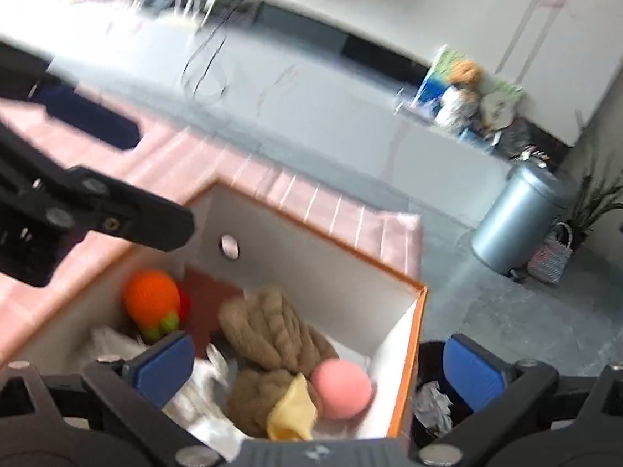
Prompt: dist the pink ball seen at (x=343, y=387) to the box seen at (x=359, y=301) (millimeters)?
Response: Around 88 millimeters.

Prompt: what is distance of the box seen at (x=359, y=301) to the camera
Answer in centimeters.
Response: Around 38.5 centimeters.

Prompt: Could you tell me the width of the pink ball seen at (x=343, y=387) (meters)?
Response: Around 0.045 meters.

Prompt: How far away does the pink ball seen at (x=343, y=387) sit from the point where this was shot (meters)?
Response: Around 0.324 meters.

